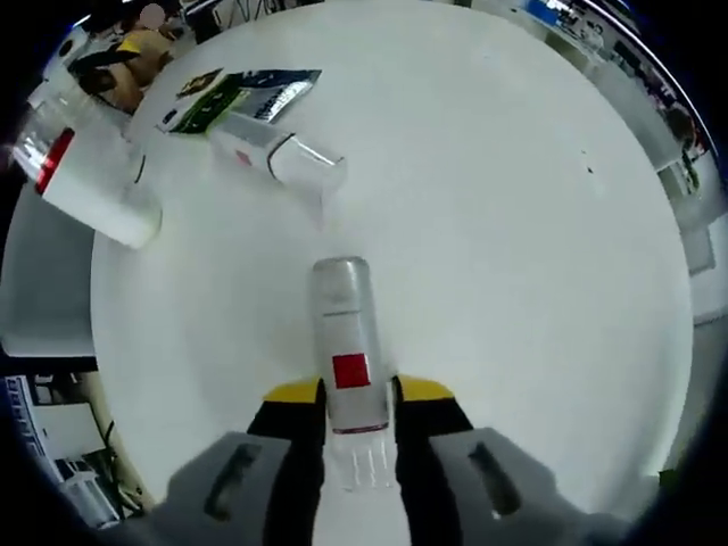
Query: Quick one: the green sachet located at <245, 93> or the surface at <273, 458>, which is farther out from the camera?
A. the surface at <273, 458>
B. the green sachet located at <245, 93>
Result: B
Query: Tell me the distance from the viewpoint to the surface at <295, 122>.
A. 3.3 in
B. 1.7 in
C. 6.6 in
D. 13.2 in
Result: C
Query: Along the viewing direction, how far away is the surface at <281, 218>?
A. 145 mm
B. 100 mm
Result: A
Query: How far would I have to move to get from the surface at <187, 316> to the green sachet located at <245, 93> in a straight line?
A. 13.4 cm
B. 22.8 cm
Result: B
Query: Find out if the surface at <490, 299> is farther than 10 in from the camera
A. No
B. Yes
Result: A
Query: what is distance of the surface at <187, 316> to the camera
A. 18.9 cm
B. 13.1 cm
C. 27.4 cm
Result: B
